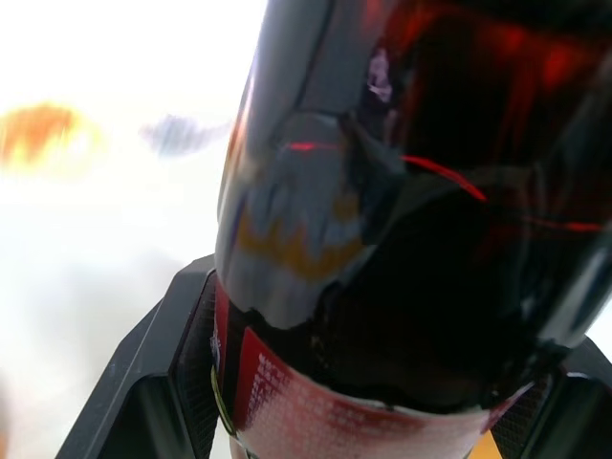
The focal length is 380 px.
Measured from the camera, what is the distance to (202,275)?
7.4cm

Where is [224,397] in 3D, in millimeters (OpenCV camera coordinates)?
(-14, 30, 66)

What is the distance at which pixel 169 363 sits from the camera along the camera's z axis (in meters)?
0.060

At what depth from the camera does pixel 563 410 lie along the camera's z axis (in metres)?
0.062

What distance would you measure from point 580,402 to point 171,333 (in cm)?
6.8

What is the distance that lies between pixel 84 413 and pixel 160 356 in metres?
0.013

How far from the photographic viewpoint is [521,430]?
0.218ft

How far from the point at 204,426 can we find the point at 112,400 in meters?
0.019

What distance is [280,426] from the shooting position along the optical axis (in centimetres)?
6.0

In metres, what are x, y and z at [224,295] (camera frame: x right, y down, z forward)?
(-0.013, 0.011, 0.062)

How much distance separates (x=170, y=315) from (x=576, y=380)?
68mm

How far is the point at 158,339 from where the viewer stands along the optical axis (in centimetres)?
6.2

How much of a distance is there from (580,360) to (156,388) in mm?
70

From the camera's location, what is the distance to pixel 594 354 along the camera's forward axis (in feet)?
0.207

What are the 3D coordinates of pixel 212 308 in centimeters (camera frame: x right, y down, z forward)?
(-1.7, 1.4, 7.0)

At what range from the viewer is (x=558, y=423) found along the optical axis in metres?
0.063

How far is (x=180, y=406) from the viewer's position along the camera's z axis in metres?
0.062
